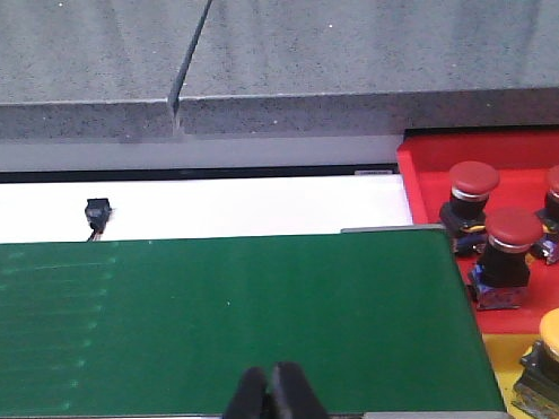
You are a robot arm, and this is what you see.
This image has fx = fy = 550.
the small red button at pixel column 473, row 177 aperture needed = 36 millimetres
